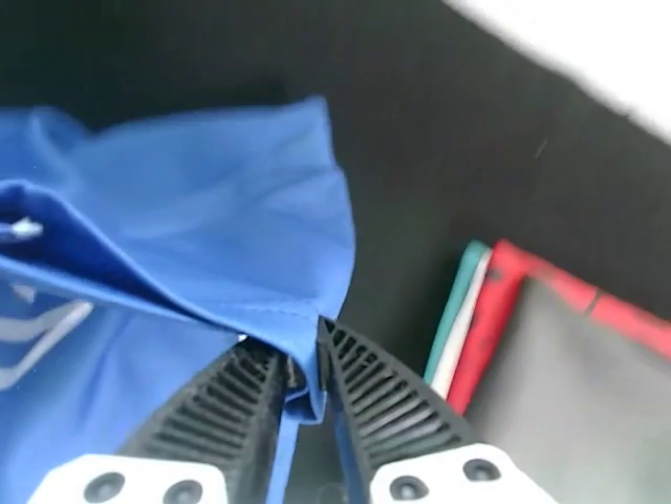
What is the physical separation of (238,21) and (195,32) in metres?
0.024

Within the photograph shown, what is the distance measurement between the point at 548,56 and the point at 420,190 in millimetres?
128

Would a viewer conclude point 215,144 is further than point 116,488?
Yes

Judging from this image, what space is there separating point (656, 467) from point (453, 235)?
0.505 ft

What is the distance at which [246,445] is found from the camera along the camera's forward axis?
85mm

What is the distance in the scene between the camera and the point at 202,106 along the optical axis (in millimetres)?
252

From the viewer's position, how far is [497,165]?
286 millimetres

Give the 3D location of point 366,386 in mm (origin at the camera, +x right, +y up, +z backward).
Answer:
(7, -30, -100)

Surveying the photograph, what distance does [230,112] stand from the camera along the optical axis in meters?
0.250

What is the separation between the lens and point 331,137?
0.266m

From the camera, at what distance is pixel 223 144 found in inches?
9.07

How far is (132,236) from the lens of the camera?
0.683 ft

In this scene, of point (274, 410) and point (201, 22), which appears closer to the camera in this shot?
point (274, 410)

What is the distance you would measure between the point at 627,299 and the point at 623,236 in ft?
0.128

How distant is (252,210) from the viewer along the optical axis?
229 mm

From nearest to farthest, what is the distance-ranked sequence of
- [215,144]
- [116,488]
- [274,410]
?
[116,488]
[274,410]
[215,144]

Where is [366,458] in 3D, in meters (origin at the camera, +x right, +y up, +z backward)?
(0.006, -0.037, -0.082)

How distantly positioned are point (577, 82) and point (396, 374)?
0.281m

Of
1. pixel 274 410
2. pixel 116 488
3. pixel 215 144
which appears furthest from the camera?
pixel 215 144

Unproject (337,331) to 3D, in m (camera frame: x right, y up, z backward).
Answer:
(0.002, -0.022, -0.121)

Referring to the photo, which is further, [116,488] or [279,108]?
[279,108]

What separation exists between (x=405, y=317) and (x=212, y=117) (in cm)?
14.9

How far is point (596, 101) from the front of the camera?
1.009ft
